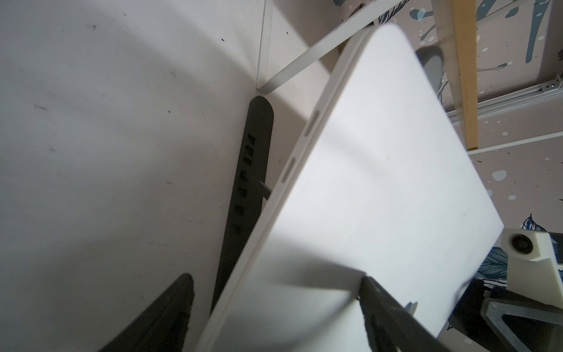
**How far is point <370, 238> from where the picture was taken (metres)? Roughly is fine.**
0.09m

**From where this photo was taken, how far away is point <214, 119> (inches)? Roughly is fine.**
6in

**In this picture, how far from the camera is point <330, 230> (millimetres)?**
76mm

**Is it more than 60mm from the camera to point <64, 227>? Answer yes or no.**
yes

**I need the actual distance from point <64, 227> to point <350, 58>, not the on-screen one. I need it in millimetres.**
134mm

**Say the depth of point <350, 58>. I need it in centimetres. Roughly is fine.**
6cm

